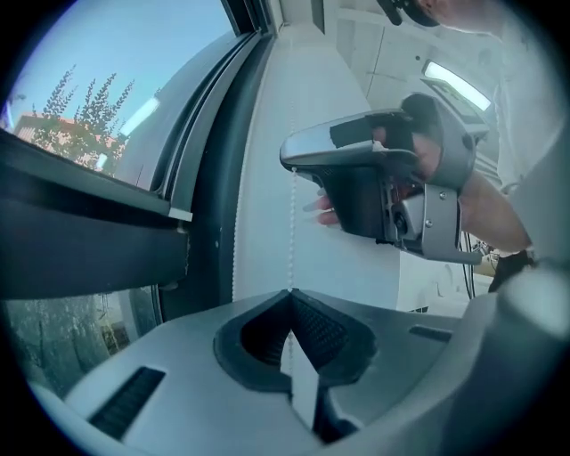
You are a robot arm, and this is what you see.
Between pixel <191, 140> and pixel <301, 313>, the object deeper in the scene is pixel <191, 140>.
Between pixel <200, 207> and pixel <236, 207>, the object deeper in the scene is pixel <236, 207>.
Between pixel <361, 218> and pixel <232, 115>, the object deeper in the scene is pixel <232, 115>.
